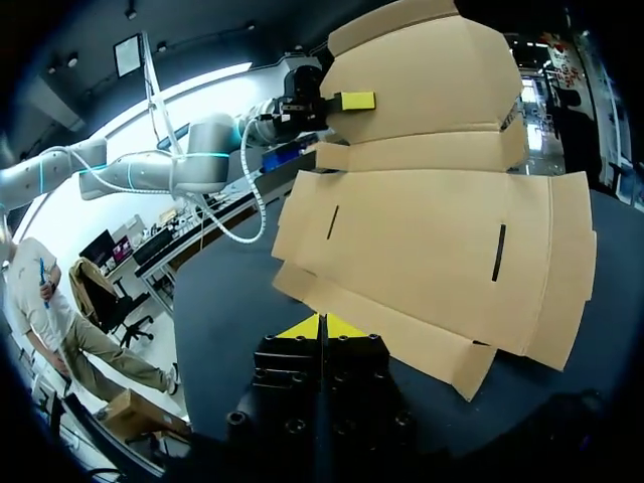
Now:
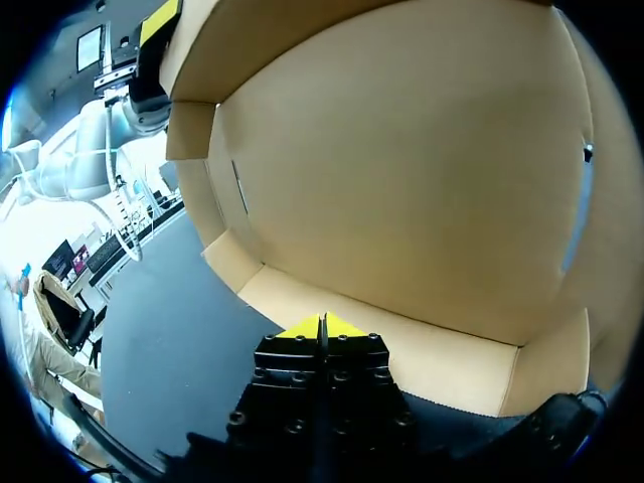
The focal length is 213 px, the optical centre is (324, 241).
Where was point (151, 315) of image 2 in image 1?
[233, 313]
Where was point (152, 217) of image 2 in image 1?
[202, 217]
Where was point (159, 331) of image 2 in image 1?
[245, 325]
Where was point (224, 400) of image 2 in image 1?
hidden
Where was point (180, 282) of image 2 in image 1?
[258, 289]
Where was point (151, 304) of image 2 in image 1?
[231, 304]
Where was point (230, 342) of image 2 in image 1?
hidden
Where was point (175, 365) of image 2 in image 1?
hidden
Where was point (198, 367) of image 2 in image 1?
hidden
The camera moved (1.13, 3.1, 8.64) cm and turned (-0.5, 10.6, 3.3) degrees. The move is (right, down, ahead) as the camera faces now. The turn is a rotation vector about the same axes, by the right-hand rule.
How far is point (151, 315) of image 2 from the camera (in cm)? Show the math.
In image 1: (233, 313)
Lens distortion: too large to triangulate
Estimated depth ≈ 15.9 cm
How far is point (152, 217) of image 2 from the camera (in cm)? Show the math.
In image 1: (202, 217)
Lens distortion: too large to triangulate
Estimated depth ≈ 95.4 cm
